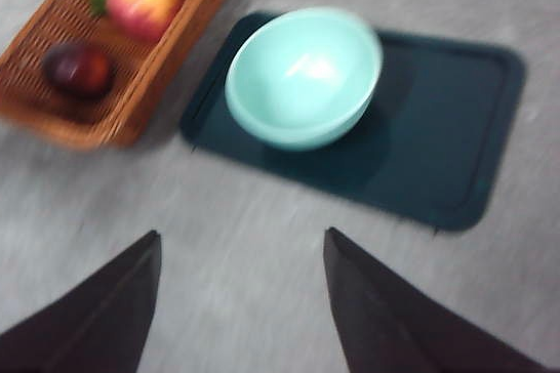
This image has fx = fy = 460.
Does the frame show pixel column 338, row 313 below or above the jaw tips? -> below
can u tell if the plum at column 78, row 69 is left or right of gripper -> left
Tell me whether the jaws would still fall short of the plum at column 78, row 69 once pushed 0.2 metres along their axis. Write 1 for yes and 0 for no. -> 1
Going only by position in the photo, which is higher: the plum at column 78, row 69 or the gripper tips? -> the plum at column 78, row 69
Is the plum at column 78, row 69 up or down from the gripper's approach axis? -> down
